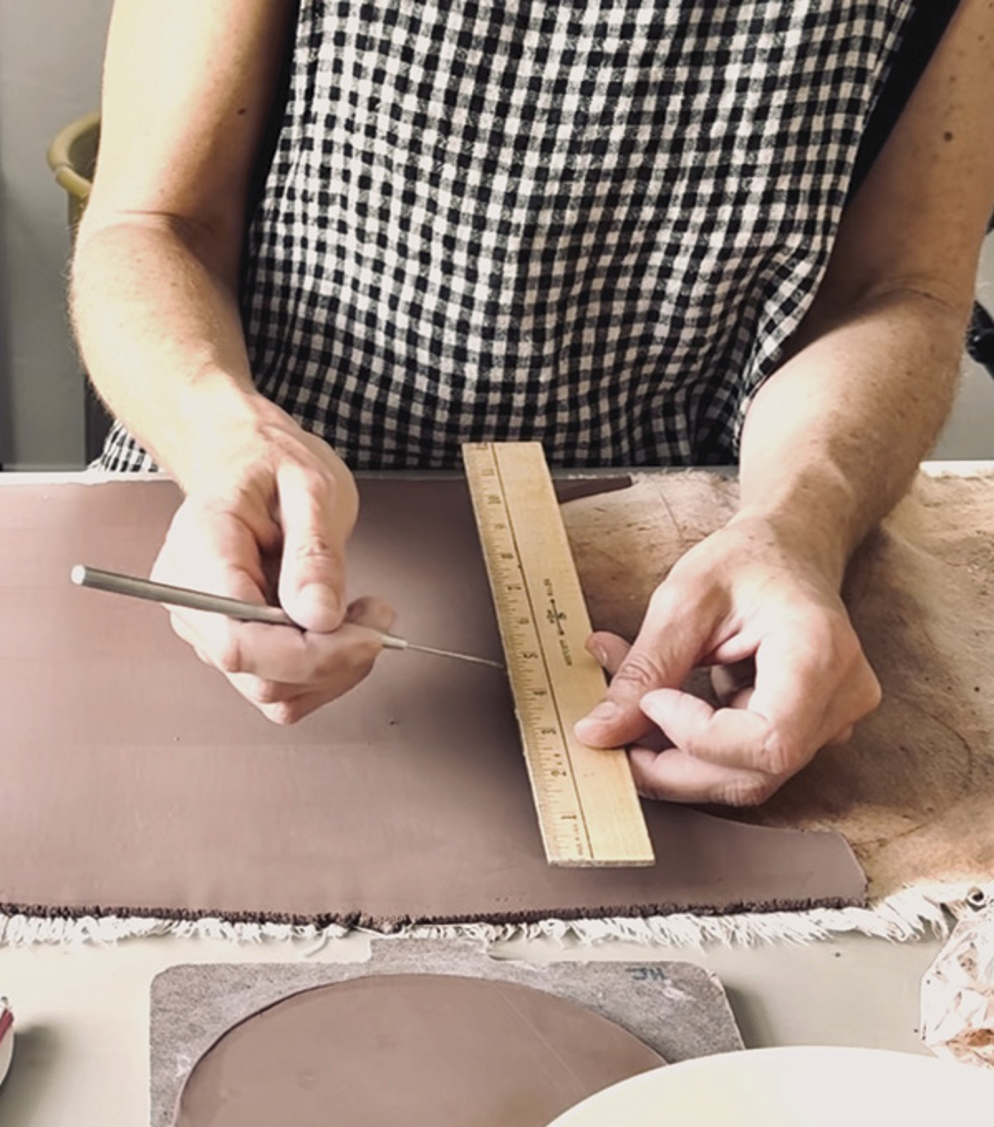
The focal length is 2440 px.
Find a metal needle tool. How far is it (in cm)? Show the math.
Position in the image: (229, 607)
Edge pixels: (70, 574), (501, 667)
Apparent span = sqrt((501 - 70)**2 + (667 - 574)**2) = 441 px
Actual span ~ 12.9 cm
Depth = focal length * actual span / apparent span = 2440 * 12.9 / 441 = 71.4 cm
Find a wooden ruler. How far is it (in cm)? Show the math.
Position in the image: (552, 662)
Edge pixels: (496, 443), (602, 864)
Apparent span = sqrt((602 - 496)**2 + (864 - 443)**2) = 434 px
Actual span ~ 14.4 cm
Depth = focal length * actual span / apparent span = 2440 * 14.4 / 434 = 81.0 cm
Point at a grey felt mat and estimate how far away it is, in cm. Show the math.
Position in the image: (603, 990)
Edge pixels: (151, 1010), (723, 990)
Apparent span = sqrt((723 - 151)**2 + (1010 - 990)**2) = 572 px
Actual span ~ 15.9 cm
Depth = focal length * actual span / apparent span = 2440 * 15.9 / 572 = 67.8 cm
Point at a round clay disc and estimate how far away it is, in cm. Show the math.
Position in the image: (410, 1058)
Edge pixels: (191, 1074), (658, 1054)
Apparent span = sqrt((658 - 191)**2 + (1074 - 1054)**2) = 467 px
Actual span ~ 12.5 cm
Depth = focal length * actual span / apparent span = 2440 * 12.5 / 467 = 65.3 cm
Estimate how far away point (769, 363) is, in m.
0.962
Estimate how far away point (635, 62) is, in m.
0.893
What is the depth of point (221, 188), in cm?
93.4
